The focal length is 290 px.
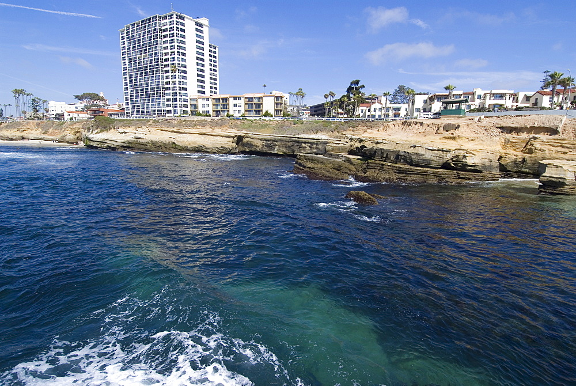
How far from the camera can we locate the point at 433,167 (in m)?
31.3

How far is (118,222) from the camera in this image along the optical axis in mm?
17094

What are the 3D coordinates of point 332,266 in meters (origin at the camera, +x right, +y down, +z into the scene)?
(1.92, 3.17, 12.48)

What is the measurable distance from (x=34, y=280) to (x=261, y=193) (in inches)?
655

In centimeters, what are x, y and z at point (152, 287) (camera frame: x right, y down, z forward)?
(-488, 339, 1042)

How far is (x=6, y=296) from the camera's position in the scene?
9805mm

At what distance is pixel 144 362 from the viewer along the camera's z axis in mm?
7277

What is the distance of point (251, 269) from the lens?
12.0 m

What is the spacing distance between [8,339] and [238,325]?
621 centimetres

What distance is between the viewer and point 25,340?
7.93 meters

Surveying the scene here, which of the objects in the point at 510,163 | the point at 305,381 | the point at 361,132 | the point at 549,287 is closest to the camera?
the point at 305,381

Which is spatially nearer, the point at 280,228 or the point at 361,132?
the point at 280,228

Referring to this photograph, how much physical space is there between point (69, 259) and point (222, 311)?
26.0 ft

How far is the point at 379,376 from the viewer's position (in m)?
6.96

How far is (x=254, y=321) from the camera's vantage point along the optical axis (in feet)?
28.9

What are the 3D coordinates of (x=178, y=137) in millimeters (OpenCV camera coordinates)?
(-21215, -10747, 55969)

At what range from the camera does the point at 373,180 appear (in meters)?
31.2

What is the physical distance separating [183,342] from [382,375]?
524 centimetres

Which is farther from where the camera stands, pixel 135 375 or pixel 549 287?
pixel 549 287

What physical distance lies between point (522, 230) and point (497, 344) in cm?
1215

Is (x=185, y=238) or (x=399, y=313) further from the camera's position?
(x=185, y=238)

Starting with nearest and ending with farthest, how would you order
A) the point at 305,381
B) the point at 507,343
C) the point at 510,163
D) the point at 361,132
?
the point at 305,381
the point at 507,343
the point at 510,163
the point at 361,132

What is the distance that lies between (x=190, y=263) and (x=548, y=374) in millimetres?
11822
